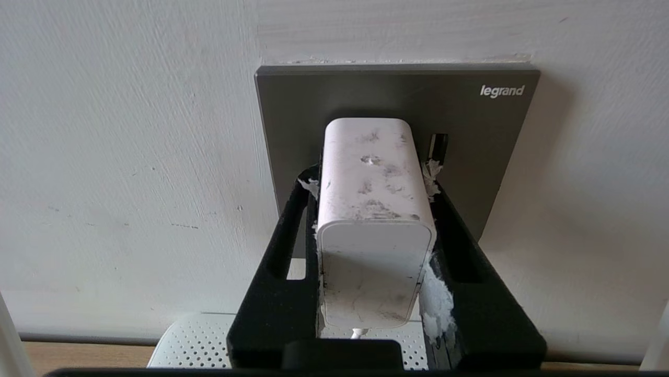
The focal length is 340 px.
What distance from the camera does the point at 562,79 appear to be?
0.107 meters

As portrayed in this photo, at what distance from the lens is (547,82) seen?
4.26 inches

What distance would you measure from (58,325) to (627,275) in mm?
330

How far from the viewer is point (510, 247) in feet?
0.504

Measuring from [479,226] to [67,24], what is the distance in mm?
162

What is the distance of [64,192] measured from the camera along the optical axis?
0.494ft

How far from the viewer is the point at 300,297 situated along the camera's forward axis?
7.7cm

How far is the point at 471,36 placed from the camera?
101 mm

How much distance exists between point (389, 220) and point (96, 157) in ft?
0.413

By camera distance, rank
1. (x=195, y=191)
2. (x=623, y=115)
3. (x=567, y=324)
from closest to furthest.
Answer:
1. (x=623, y=115)
2. (x=195, y=191)
3. (x=567, y=324)

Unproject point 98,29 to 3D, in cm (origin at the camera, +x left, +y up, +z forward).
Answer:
(7.6, 5.2, 10.7)

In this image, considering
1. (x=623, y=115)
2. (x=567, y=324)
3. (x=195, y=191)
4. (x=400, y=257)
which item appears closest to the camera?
(x=400, y=257)

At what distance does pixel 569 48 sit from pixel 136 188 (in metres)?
0.169

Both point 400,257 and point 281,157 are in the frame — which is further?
point 281,157

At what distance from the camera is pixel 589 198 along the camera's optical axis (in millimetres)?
135

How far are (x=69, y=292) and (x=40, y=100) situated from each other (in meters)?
0.128

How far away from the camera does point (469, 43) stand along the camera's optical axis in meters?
0.102

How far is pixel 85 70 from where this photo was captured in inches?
4.57

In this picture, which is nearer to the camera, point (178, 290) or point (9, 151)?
point (9, 151)

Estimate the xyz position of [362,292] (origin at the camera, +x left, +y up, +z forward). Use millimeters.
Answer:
(-8, -29, 101)

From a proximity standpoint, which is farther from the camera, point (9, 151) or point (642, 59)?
point (9, 151)

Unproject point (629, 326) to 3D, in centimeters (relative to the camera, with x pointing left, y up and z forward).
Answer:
(-16.1, -7.3, 18.5)

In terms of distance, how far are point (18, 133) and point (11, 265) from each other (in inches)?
3.79
